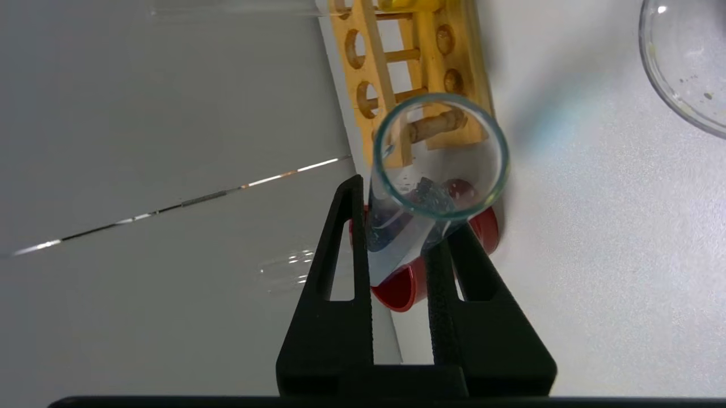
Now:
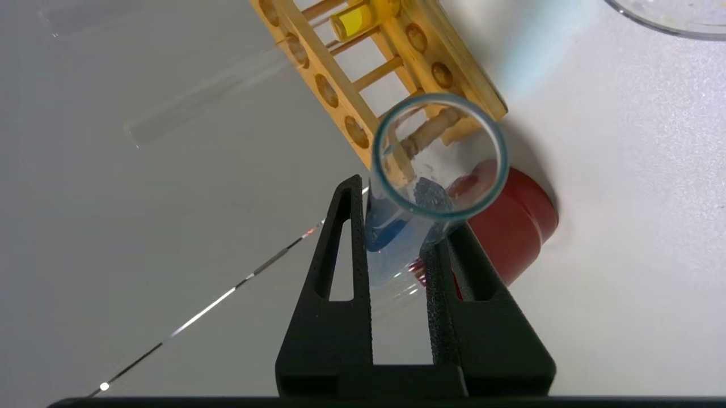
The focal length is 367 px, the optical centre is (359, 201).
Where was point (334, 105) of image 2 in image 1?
[355, 66]
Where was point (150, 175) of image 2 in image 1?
[98, 58]
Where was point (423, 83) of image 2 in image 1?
[431, 84]
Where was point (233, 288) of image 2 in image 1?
[152, 213]
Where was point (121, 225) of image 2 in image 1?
[41, 98]
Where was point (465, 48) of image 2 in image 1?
[483, 67]
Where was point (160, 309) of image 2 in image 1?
[57, 208]
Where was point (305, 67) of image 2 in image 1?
[342, 17]
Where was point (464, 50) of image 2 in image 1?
[482, 69]
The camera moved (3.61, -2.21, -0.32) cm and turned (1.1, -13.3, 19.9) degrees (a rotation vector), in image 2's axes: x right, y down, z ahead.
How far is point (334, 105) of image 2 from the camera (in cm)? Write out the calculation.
Match in image 1: (355, 66)
Lens distortion: small
With the camera's turn undone = (355, 66) rotated by (-1.1, 13.3, -19.9) degrees = (394, 67)
Disparity in x = 394 - 334 = 60 px
Pixels from centre = 394 - 359 = 35 px
Depth = (focal length · move right - pixels from centre · move ahead) / disparity = (367 · 3.61 - 35 · (-0.32)) / 60 = (1324.87 - (-11.2)) / 60 = 1336.07 / 60 = 22.3 cm
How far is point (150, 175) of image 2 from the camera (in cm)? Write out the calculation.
Match in image 1: (98, 58)
Lens distortion: small
With the camera's turn undone = (98, 58) rotated by (-1.1, 13.3, -19.9) degrees = (183, 155)
Disparity in x = 183 - 150 = 33 px
Pixels from centre = 183 - 359 = -176 px
Depth = (focal length · move right - pixels from centre · move ahead) / disparity = (367 · 3.61 - (-176) · (-0.32)) / 33 = (1324.87 - 56.32) / 33 = 1268.55 / 33 = 38.4 cm
